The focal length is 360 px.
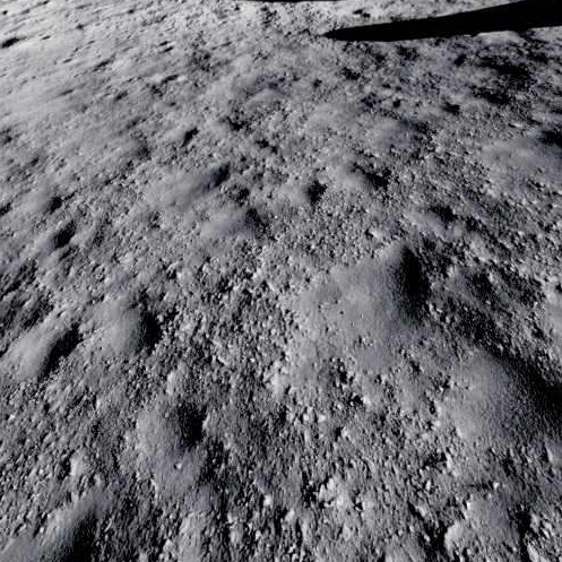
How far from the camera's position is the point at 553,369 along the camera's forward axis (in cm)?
317

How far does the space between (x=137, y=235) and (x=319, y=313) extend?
130 inches

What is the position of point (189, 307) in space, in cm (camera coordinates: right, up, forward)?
(-110, -30, 443)

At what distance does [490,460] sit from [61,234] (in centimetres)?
644

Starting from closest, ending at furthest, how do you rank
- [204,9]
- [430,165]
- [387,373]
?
[387,373] → [430,165] → [204,9]

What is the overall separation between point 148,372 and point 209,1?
73.6 feet

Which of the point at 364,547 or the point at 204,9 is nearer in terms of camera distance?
the point at 364,547

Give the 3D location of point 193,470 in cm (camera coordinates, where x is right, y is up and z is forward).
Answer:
(-71, -156, 313)

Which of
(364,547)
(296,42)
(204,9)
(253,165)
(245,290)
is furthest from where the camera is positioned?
(204,9)

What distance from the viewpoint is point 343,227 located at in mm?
5070

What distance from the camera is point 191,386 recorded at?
3678 millimetres

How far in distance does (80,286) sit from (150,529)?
3298 millimetres

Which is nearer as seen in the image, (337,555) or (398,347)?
(337,555)

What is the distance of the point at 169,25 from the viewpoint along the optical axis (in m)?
16.2

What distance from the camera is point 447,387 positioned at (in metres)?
3.24

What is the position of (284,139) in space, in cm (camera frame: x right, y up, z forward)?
(8, 301, 746)

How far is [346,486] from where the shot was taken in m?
2.84

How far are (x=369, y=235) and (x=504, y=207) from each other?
6.21 feet

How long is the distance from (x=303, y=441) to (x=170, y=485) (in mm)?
1135

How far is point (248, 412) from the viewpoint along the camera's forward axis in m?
3.38

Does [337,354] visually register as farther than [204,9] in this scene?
No

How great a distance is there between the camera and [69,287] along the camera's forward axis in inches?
199

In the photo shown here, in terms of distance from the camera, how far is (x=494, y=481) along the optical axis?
2.70 metres
